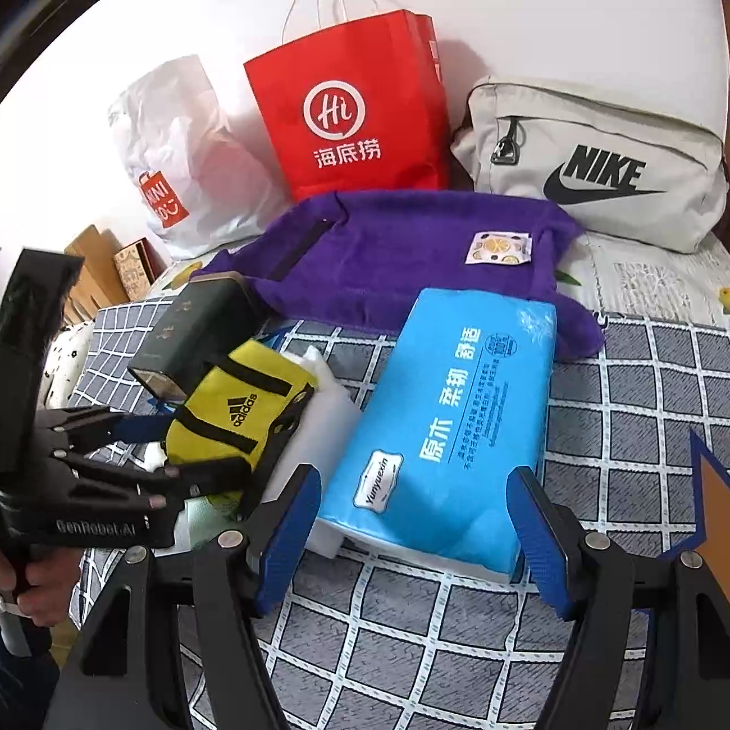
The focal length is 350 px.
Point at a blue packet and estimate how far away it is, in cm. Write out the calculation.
Pixel: (455, 414)
Opposite edges: (366, 409), (541, 446)
Size in pixels = √((541 - 366)² + (446 - 409)²) = 179 px
True size ≈ 8.5 cm
Distance from the camera = focal length × true size / size in pixels = 350 × 8.5 / 179 = 16.6 cm
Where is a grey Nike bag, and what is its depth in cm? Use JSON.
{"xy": [632, 173], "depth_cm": 26.7}
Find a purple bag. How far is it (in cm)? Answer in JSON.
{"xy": [348, 259], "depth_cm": 35.2}
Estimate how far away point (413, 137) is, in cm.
33.9
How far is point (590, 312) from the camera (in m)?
0.24
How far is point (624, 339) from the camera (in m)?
0.23
